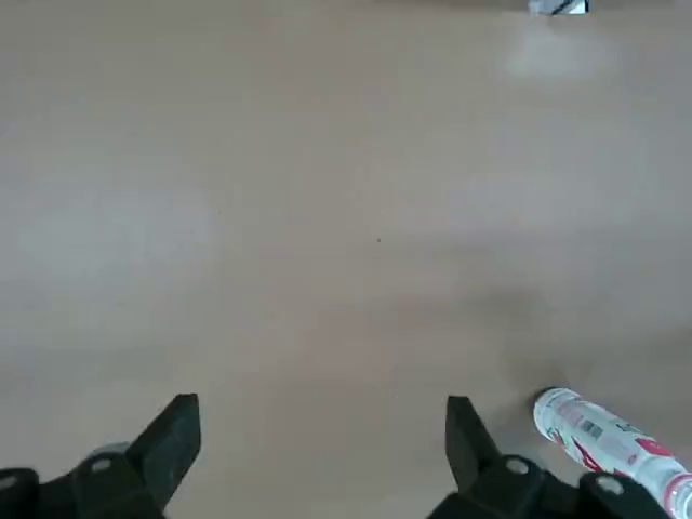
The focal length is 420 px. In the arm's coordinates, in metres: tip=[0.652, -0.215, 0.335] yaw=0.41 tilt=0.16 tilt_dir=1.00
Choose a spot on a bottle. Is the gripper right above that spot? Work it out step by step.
Bottle: pixel (597, 438)
Where the gripper would land: (306, 298)
Error right in the image ≈ 0.298 m
Error up in the image ≈ -0.142 m
Image right, in the arm's axes = (cos(yaw), sin(yaw)) = (cos(0.41), sin(0.41)) = (0.917, 0.399)
Image up, in the arm's axes = (-sin(yaw), cos(yaw)) = (-0.399, 0.917)
Move = error right × image right + error up × image up = 0.298 × (0.917, 0.399) + (-0.142) × (-0.399, 0.917) = (0.330, -0.011) m
New position = tip + move = (0.652, -0.215) + (0.330, -0.011) = (0.982, -0.226) m
Length of the move = √(0.330² + (-0.011)²) = 0.330 m
Lined up (within 0.02 m)? 0.330 ≥ 0.02, so no
